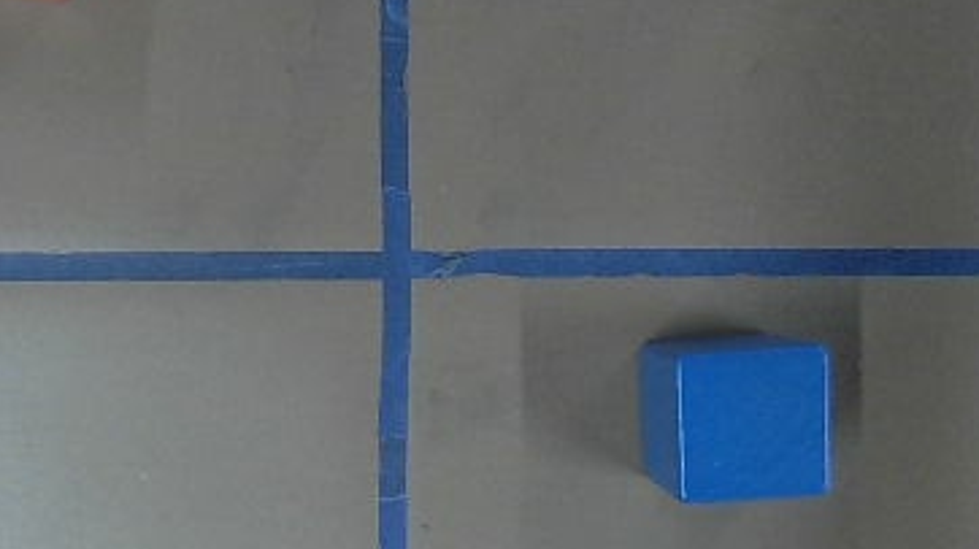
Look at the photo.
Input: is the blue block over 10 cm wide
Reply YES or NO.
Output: NO.
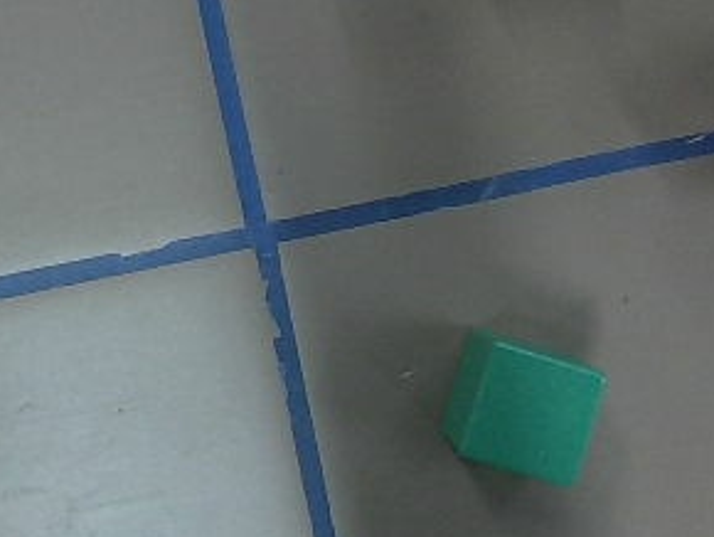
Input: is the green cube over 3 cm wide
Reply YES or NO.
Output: YES.
